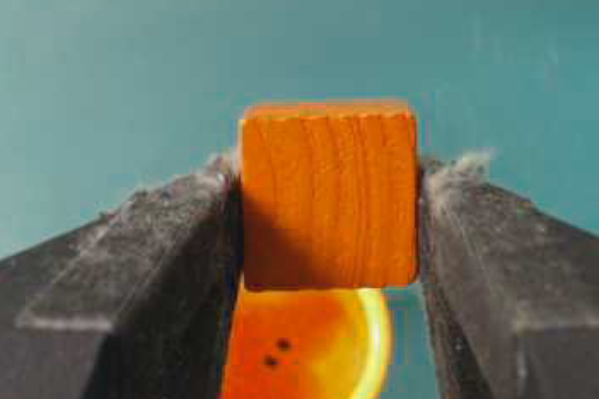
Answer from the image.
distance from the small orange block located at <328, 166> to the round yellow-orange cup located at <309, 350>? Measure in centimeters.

17.8 centimeters

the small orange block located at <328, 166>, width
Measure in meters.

0.022 meters

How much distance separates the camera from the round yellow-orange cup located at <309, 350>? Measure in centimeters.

31.0 centimeters

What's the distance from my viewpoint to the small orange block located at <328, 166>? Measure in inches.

5.6 inches

